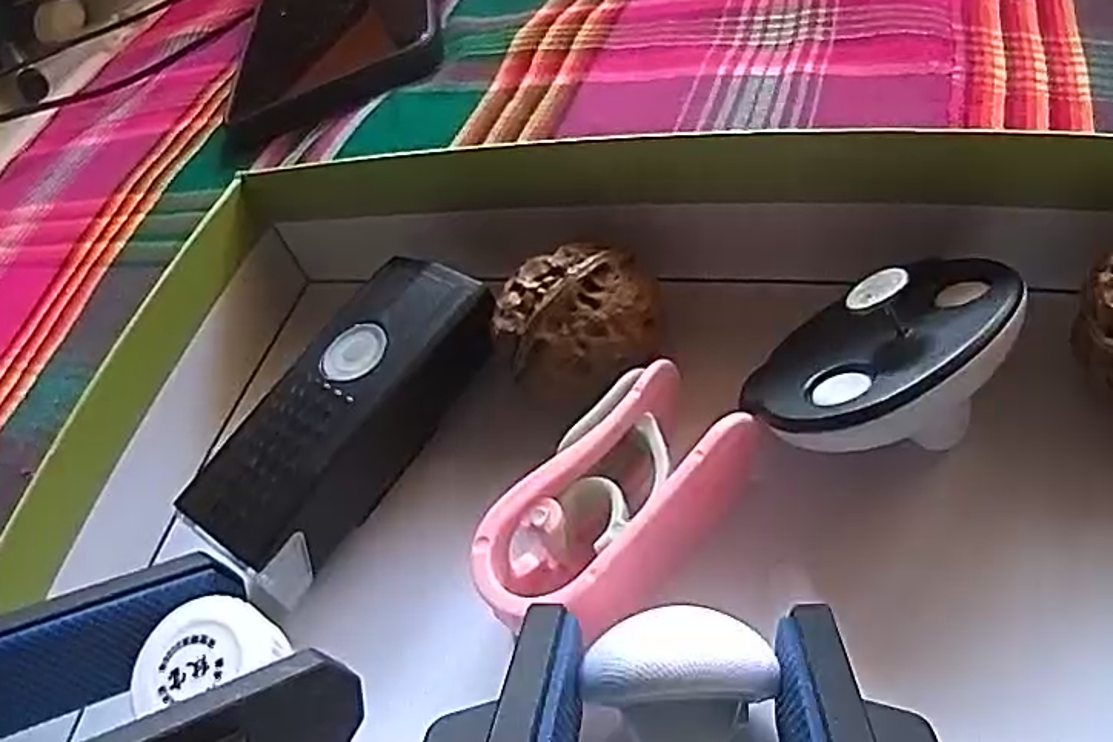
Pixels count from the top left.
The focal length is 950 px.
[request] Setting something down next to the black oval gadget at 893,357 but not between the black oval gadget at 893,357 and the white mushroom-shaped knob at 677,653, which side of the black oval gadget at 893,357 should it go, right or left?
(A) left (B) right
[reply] B
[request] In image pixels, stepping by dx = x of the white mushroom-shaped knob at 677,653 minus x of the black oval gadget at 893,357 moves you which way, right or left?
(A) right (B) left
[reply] B
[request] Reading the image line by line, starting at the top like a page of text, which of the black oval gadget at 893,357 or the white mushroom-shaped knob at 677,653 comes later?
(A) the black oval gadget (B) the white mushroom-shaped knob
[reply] B
